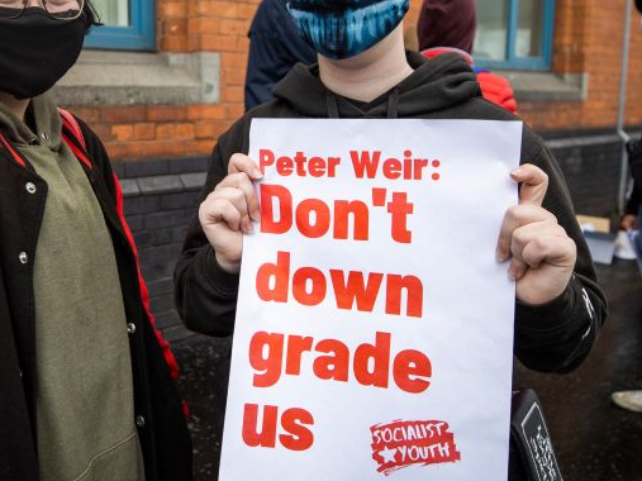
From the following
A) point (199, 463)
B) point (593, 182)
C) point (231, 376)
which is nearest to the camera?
point (231, 376)

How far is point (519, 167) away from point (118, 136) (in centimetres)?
308

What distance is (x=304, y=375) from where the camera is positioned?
1.27m

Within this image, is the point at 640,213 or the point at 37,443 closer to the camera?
the point at 37,443

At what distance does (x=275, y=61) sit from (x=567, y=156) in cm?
591

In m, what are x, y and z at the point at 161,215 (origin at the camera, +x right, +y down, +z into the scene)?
(-0.98, -0.15, 4.00)

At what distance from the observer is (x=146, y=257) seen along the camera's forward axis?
399cm

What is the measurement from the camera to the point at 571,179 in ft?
27.3

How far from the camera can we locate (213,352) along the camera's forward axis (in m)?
4.08

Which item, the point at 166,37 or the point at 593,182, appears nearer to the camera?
the point at 166,37

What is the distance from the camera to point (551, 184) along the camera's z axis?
4.34 feet

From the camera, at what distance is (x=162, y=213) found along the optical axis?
4.00 metres

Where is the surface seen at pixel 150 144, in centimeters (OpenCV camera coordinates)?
(-106, -59, 399)

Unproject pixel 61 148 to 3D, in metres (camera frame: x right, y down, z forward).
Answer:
(-0.57, -0.20, 1.39)

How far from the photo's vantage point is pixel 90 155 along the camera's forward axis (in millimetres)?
1563

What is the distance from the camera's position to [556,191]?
1.33 meters

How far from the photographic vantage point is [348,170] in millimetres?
1267

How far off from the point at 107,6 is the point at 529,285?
3.68 metres

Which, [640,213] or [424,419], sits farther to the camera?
[640,213]

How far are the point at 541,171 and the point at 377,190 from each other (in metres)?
0.27

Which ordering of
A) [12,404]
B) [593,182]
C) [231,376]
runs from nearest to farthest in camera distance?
[12,404] < [231,376] < [593,182]

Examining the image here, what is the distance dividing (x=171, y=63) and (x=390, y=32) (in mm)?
3088

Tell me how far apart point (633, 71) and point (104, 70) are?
8.10 m
